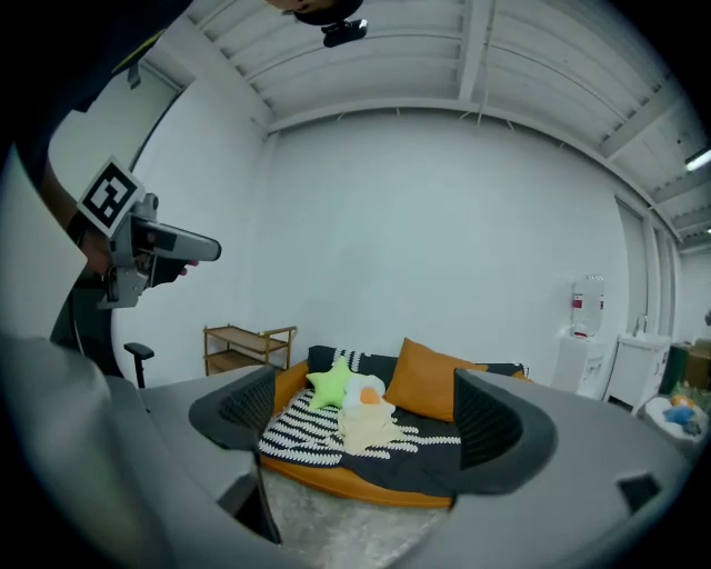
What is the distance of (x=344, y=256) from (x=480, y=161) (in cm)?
148.6

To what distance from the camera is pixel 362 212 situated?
129.7 cm

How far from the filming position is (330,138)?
4.703 ft

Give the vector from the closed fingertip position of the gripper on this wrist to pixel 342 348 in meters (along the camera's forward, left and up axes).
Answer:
(1.151, 0.112, -0.442)

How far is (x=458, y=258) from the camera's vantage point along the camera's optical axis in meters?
1.108

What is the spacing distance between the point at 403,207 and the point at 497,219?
0.758 meters

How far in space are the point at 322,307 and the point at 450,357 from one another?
101.0 cm

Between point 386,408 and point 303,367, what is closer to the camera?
point 386,408

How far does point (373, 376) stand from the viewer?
42.16 inches

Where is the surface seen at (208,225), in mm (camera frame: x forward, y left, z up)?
(1137, 1309, 524)

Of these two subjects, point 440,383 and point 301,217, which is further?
point 301,217

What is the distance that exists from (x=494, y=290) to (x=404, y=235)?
788 mm

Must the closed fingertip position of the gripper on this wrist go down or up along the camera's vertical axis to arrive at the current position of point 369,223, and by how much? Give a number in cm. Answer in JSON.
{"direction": "up", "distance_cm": 53.4}

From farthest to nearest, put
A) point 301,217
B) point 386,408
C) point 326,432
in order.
point 301,217 > point 386,408 > point 326,432

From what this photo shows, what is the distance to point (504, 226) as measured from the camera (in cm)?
102.8

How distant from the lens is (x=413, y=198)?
121.2 cm

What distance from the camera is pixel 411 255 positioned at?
1190 millimetres

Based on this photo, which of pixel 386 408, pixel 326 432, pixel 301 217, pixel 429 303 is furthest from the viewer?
pixel 301 217

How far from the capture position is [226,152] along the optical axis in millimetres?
1111

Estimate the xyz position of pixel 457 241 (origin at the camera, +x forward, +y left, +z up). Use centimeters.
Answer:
(111.7, -73.2, 31.9)

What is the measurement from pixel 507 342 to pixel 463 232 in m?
0.887

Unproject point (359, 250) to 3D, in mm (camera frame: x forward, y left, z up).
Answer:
(1281, -11, 265)

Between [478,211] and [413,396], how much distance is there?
139.7cm

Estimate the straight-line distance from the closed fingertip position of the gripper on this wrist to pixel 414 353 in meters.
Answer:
1.080

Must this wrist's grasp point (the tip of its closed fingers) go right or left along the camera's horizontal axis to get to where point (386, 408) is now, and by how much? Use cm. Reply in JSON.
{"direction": "right", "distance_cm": 17.8}

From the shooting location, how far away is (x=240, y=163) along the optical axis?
1.294 m
